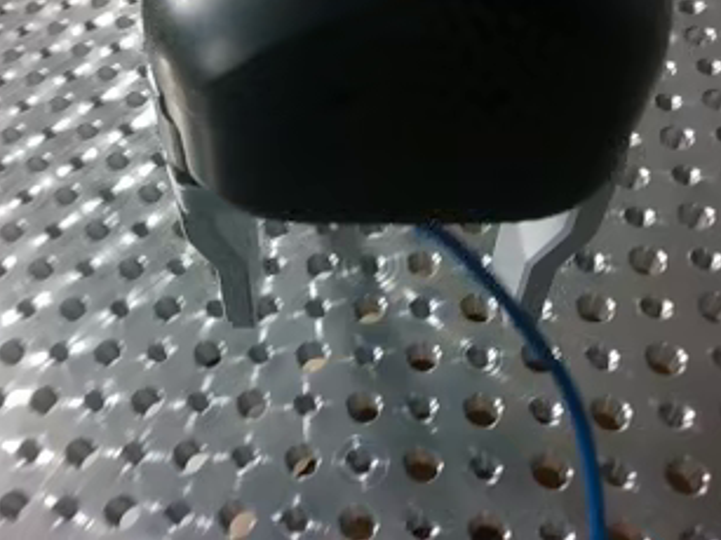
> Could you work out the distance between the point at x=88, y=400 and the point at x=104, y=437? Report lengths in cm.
1.2 centimetres or so.
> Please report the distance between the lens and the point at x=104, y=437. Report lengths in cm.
About 17.9 centimetres from the camera.
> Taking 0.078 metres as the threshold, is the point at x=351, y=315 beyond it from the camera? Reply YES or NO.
YES
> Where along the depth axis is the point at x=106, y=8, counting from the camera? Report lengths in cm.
Approximately 27.8 centimetres.
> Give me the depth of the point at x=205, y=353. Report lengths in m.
Looks like 0.190 metres.
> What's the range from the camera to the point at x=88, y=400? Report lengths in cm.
Around 18.5 centimetres.
